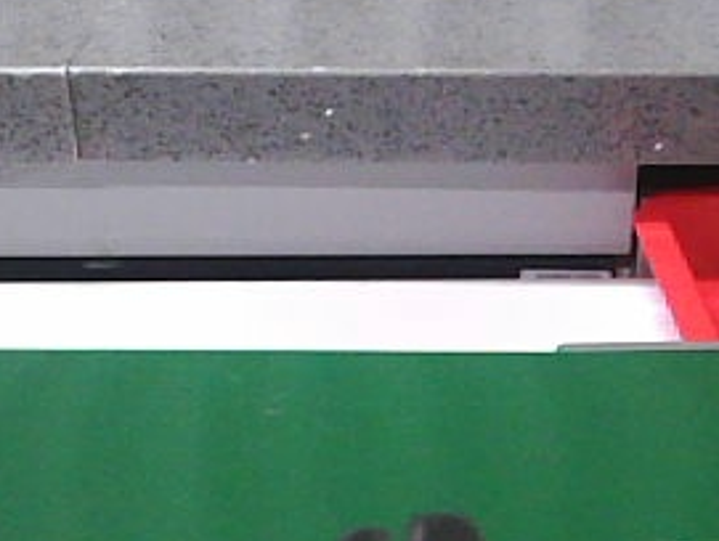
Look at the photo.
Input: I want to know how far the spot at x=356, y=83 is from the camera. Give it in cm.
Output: 50
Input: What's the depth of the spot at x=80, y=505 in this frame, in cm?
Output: 31
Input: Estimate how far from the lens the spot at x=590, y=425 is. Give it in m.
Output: 0.33
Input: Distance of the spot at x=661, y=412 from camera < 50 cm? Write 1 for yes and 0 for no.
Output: 1
